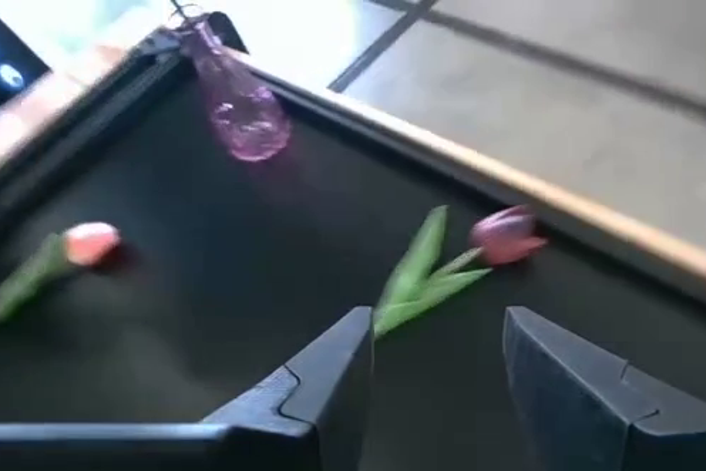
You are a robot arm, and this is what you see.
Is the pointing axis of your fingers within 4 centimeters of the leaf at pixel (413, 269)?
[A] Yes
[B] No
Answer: [B] No
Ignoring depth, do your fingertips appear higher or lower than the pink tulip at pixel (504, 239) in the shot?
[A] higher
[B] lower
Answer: [B] lower
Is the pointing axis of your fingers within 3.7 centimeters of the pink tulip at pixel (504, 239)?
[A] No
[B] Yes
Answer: [A] No
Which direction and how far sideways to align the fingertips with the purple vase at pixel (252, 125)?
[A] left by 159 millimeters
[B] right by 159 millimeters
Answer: [A] left by 159 millimeters
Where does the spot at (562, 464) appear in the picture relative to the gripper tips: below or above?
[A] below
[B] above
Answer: [A] below
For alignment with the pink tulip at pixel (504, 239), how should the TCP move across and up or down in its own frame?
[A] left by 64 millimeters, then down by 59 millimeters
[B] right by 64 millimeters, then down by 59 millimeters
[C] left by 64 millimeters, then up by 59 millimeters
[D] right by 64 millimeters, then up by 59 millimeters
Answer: [B] right by 64 millimeters, then down by 59 millimeters
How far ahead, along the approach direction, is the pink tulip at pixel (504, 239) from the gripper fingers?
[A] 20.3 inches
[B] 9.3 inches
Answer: [B] 9.3 inches
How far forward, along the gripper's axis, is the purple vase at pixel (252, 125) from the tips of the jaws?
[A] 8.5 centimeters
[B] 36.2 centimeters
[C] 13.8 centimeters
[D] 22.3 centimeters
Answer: [B] 36.2 centimeters
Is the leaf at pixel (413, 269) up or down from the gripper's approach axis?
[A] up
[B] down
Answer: [B] down
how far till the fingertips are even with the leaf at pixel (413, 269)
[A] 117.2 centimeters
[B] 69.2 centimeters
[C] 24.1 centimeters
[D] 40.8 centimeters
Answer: [C] 24.1 centimeters
